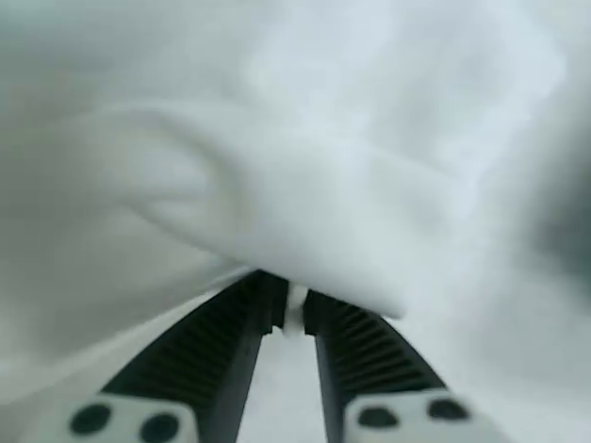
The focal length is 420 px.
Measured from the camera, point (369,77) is 0.09 metres away.
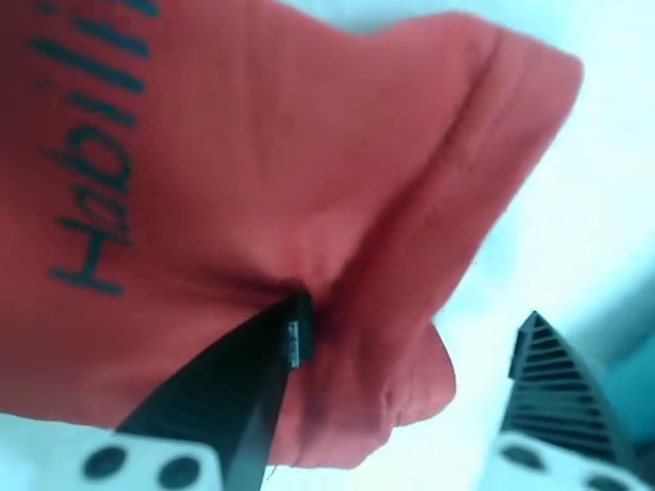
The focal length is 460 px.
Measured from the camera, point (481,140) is 0.10 metres away.
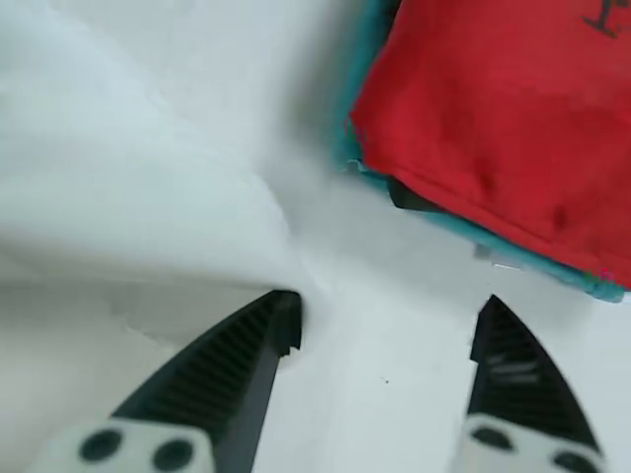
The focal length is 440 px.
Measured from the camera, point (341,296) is 0.19 metres away.
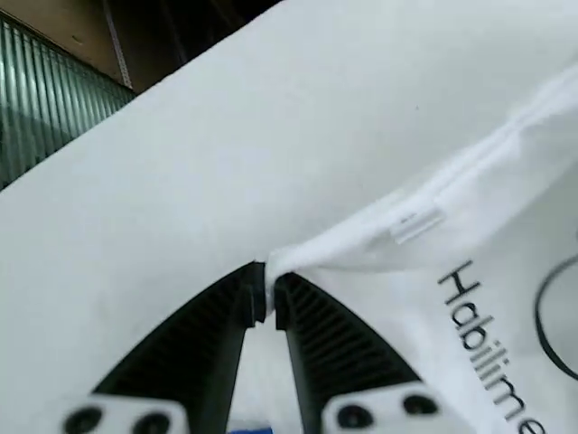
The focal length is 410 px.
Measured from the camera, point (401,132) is 0.26 metres away.
